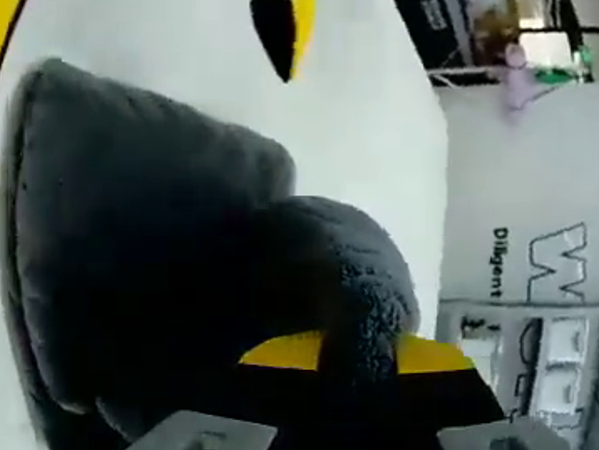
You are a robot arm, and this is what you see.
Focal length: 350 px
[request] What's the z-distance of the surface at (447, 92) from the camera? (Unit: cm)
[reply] Close to 254.4 centimetres.
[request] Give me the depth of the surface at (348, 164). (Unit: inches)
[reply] I'd estimate 16.2 inches.
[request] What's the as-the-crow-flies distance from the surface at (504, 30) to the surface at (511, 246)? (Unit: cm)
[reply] I'd say 165.7 centimetres.
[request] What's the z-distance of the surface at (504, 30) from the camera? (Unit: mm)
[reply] About 2017 millimetres from the camera.
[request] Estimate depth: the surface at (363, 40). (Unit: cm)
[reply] Its depth is about 43.8 centimetres.
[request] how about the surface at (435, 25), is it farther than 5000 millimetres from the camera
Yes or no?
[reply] No
